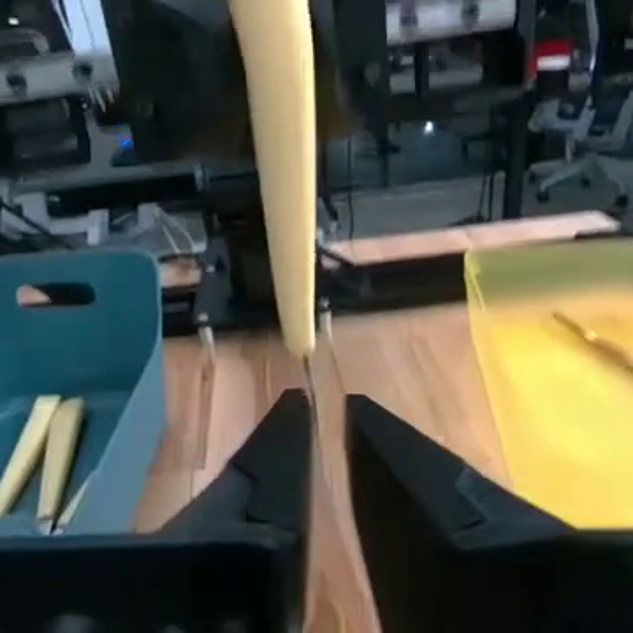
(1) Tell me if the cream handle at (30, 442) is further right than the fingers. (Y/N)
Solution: N.
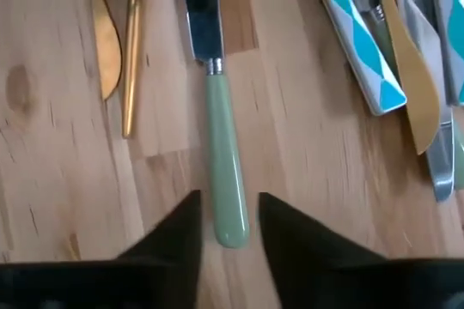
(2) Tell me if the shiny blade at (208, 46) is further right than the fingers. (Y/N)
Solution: N.
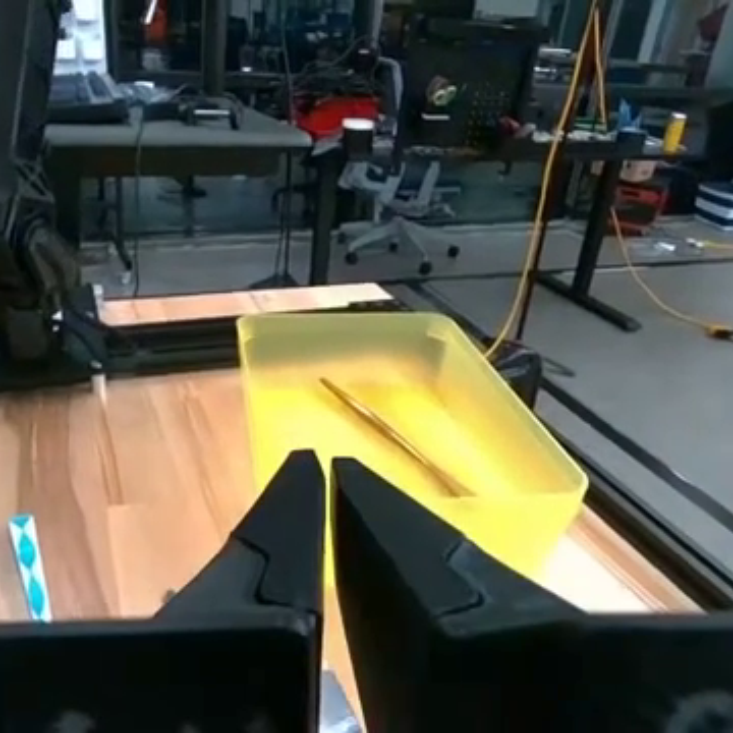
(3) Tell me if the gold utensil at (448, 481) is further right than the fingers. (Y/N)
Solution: Y.
